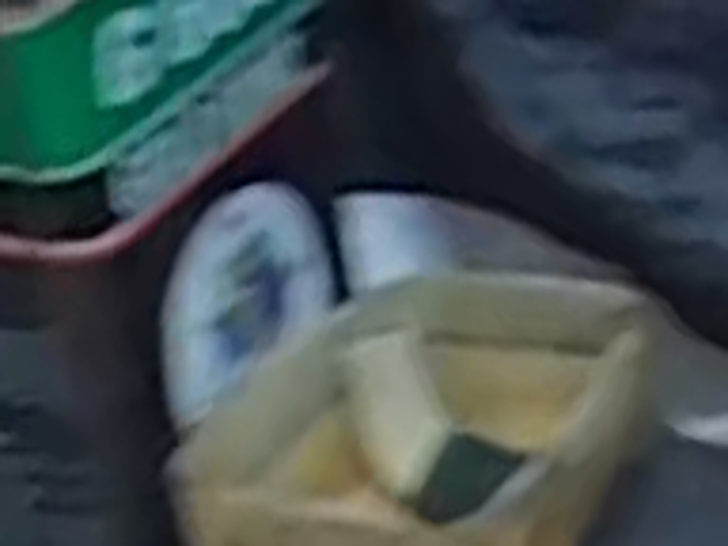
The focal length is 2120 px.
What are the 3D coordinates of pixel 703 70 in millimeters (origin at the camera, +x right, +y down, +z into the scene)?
(158, -95, 983)

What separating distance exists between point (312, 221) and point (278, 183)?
0.128ft

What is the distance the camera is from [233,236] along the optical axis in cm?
78.0

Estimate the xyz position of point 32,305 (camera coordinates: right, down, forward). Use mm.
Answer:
(-110, 11, 730)

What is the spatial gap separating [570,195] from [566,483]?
307 mm

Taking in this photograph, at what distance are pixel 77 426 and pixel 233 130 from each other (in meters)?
0.12

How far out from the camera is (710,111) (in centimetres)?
99.8

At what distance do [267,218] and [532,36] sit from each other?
0.801 ft

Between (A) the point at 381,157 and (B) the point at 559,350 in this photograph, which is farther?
(A) the point at 381,157

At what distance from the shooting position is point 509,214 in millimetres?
1033

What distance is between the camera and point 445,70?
1.01 m

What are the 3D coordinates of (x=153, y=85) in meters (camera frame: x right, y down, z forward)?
(-0.070, -0.063, 0.723)

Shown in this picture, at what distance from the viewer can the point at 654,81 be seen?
1011 millimetres

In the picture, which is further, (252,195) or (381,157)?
(381,157)

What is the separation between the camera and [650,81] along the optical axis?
3.326ft

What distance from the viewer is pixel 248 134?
0.77 m

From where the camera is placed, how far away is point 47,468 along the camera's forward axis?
75.4cm

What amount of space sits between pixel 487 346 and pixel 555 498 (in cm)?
13.0

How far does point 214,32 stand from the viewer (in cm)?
75.1

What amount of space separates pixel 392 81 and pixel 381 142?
0.04 metres
